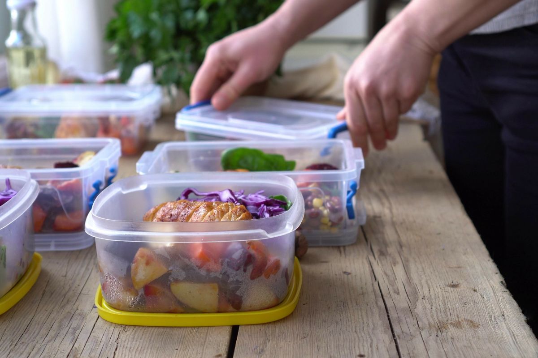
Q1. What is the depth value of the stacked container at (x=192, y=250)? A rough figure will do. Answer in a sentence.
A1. The estimated depth of the stacked container at (x=192, y=250) from the camera is 26 inches.

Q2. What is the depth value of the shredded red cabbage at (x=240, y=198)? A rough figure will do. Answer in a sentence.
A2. The estimated depth of the shredded red cabbage at (x=240, y=198) from the camera is 29 inches.

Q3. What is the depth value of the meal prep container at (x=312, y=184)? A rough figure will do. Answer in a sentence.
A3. The estimated depth of the meal prep container at (x=312, y=184) from the camera is 32 inches.

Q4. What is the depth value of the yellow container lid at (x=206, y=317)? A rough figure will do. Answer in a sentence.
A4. The estimated depth of the yellow container lid at (x=206, y=317) from the camera is 27 inches.

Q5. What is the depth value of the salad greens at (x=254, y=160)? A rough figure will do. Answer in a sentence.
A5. The estimated depth of the salad greens at (x=254, y=160) from the camera is 35 inches.

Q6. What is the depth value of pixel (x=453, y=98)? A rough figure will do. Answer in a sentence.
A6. The estimated depth of pixel (x=453, y=98) from the camera is 43 inches.

